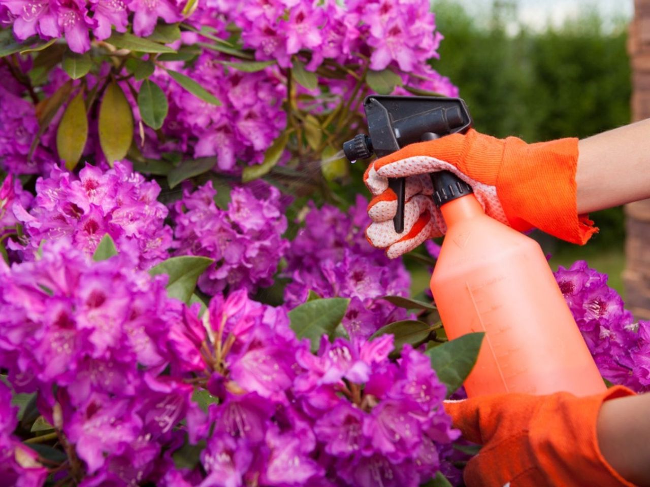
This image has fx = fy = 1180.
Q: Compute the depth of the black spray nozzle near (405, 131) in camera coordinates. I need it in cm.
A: Approximately 95.6 centimeters.
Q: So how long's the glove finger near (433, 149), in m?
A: Approximately 0.084 meters.
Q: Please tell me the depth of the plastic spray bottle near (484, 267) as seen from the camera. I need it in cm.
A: Approximately 88.3 centimeters.
